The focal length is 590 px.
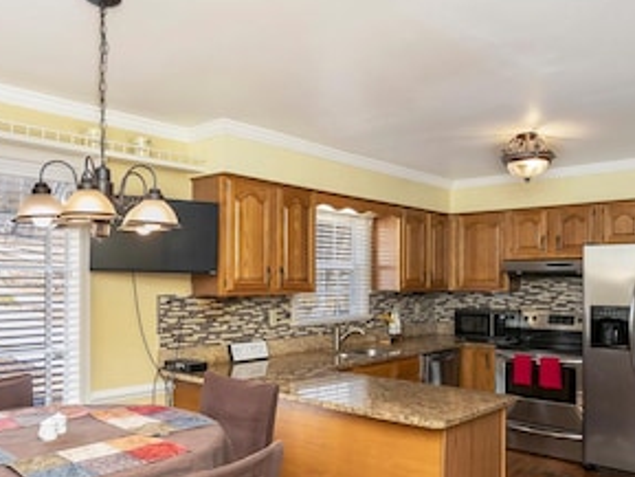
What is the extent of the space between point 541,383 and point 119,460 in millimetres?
3823

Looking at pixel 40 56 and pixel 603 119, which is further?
pixel 603 119

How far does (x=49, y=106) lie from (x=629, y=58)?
9.37 feet

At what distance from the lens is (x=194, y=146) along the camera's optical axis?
13.0ft

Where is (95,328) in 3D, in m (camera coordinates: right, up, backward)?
(-1.30, -0.53, -3.35)

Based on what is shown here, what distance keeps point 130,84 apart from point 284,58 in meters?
0.84

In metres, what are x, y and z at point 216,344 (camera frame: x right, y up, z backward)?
(-0.71, -0.74, -4.00)

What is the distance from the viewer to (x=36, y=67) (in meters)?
2.82

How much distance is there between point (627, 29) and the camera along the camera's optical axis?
2562mm

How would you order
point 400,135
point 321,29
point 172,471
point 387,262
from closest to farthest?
point 172,471, point 321,29, point 400,135, point 387,262

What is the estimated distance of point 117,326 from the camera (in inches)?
136

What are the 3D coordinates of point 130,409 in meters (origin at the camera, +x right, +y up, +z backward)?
(-0.83, -0.76, -2.50)

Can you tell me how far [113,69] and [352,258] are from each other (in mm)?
2906

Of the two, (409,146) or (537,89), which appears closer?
(537,89)

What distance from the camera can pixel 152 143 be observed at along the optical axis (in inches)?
147

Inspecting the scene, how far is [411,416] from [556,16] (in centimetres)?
164

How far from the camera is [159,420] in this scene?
2342mm

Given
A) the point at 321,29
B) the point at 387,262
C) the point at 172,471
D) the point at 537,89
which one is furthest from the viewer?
the point at 387,262

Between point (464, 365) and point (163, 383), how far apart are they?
300cm

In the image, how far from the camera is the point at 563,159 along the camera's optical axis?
4870mm

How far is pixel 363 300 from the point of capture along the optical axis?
17.6 feet

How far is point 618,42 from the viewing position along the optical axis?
2.69 m

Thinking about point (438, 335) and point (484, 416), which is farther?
point (438, 335)
